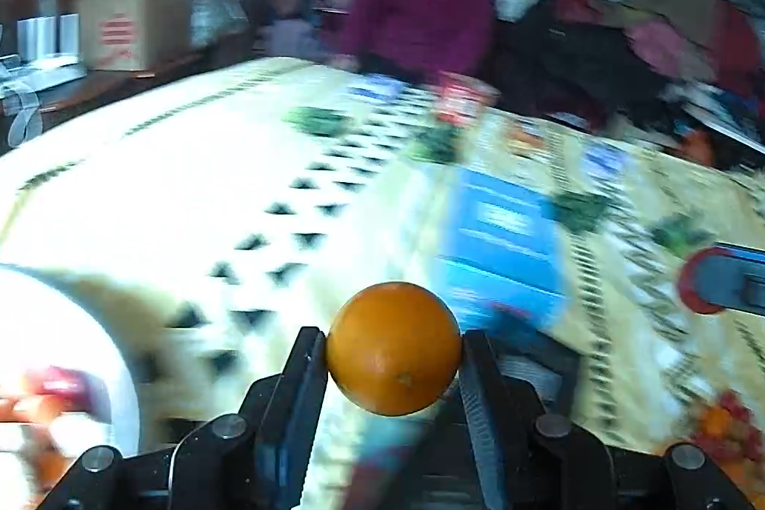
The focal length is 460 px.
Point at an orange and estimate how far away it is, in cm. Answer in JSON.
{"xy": [392, 349], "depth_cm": 10.4}
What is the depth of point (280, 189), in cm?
58.3
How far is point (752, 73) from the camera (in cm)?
118.5
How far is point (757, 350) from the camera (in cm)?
49.7
